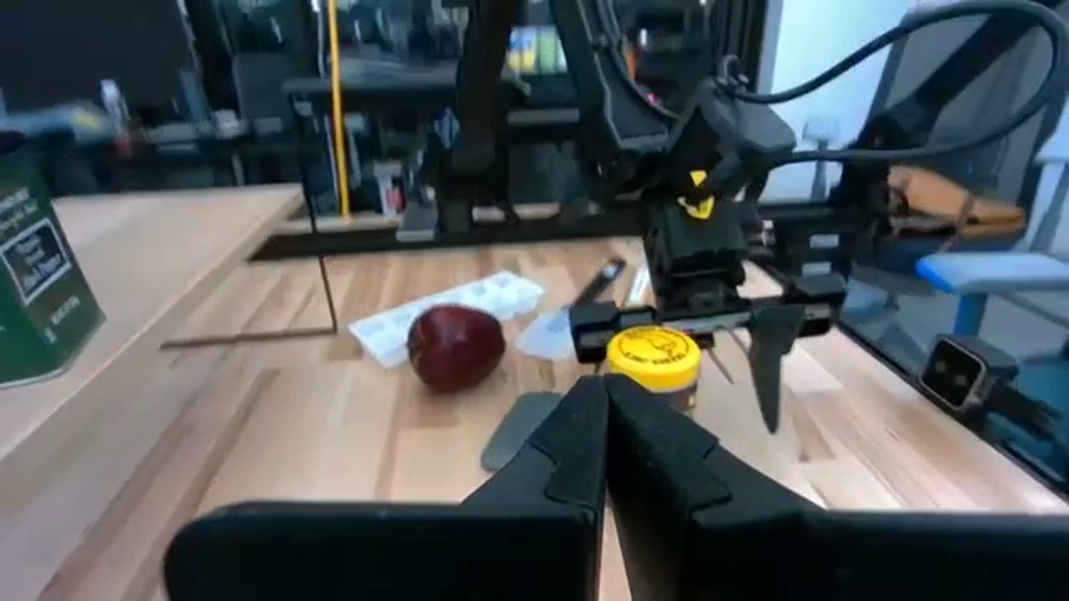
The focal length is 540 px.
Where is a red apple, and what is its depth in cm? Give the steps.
Pixel: (455, 334)
Edges: (408, 348), (503, 348)
Apparent span = 503 − 408 = 95 px
Real span ≈ 7.6 cm
Depth = focal length × real span ÷ apparent span = 540 × 7.6 ÷ 95 = 43.2 cm
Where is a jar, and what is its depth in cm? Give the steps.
Pixel: (652, 353)
Edges: (617, 336), (697, 380)
Apparent span = √((697 − 617)² + (380 − 336)²) = 91 px
Real span ≈ 5.1 cm
Depth = focal length × real span ÷ apparent span = 540 × 5.1 ÷ 91 = 30.3 cm
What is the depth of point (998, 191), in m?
1.470
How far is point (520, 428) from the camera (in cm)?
40.4
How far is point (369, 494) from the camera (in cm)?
36.1
